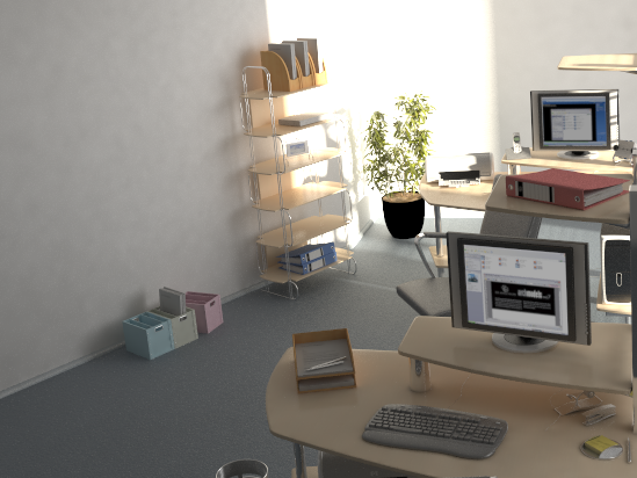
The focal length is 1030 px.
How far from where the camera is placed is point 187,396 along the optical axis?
224 inches

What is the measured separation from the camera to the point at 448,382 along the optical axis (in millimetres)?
3929

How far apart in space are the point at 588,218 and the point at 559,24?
4678 millimetres

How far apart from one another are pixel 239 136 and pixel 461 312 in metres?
3.32

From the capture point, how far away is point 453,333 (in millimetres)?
3963

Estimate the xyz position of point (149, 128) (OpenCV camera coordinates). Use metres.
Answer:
(-1.05, -0.69, 6.33)

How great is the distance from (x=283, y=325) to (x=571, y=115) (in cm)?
219

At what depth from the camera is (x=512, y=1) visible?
7649 millimetres

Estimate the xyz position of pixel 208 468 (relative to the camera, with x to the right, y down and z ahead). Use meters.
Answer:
(-0.52, 1.08, 4.94)

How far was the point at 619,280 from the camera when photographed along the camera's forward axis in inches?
233

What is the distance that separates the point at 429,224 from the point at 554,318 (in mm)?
4554

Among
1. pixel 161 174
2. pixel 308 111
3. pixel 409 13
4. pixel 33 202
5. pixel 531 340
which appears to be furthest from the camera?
pixel 409 13

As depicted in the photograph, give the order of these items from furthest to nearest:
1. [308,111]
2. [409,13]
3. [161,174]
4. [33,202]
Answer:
[409,13] → [308,111] → [161,174] → [33,202]

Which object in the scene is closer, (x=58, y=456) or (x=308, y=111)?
(x=58, y=456)

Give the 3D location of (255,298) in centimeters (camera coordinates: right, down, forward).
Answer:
(-42, 40, 700)

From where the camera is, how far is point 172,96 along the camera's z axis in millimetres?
6416

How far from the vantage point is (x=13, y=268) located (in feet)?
19.1

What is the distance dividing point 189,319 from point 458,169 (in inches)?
76.3

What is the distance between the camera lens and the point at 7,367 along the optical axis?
590 centimetres

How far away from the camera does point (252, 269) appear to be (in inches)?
281

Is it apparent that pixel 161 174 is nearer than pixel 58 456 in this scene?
No

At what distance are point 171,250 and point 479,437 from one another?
138 inches

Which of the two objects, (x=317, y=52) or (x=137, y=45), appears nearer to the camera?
(x=137, y=45)
